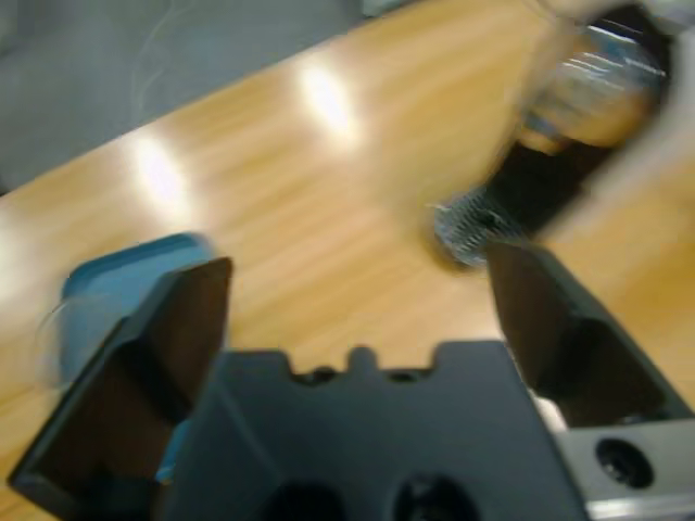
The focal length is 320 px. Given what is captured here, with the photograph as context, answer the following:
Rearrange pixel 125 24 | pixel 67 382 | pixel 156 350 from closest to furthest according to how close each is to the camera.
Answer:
pixel 156 350
pixel 67 382
pixel 125 24

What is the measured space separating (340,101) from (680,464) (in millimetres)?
462

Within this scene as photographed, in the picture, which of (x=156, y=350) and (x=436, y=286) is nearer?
(x=156, y=350)

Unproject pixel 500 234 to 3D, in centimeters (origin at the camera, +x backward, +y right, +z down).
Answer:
(-31.6, 14.2, -4.5)

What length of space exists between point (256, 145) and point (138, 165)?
0.502 ft

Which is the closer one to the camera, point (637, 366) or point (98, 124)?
point (637, 366)

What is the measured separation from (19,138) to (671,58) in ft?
7.678

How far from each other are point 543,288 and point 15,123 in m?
2.435

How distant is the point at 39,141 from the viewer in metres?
1.493

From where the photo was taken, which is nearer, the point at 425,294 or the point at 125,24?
the point at 425,294

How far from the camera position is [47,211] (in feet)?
1.289

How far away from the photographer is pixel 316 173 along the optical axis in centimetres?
38.4

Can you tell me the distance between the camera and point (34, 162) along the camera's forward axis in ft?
4.772

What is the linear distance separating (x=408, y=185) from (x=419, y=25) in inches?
10.66

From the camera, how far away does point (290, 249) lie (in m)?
0.353

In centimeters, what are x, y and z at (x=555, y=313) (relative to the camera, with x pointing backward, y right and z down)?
(-7.8, 4.9, 0.8)

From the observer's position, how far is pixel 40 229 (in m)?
0.384

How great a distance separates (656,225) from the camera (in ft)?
1.087

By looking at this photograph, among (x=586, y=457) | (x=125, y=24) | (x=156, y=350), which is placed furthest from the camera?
(x=125, y=24)

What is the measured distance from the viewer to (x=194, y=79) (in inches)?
60.24

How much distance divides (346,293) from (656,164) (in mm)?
281

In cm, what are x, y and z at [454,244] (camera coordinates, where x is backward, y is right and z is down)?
(-31.8, 9.8, -3.6)

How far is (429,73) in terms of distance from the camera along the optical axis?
0.425 metres
